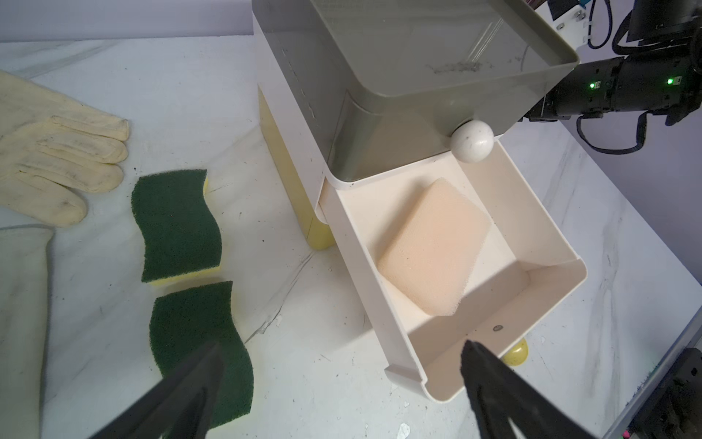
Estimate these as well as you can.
Q: Gripper needs to go left or right to reach the yellow knob?
A: right
Q: Based on the wrist camera, what up or down move of the end effector aligns it with the yellow knob in cm? Number only. Count down as positive.
A: 10.2
Q: What's the approach-axis offset to the yellow knob from the fingertips in cm? Number only.
A: 7.0
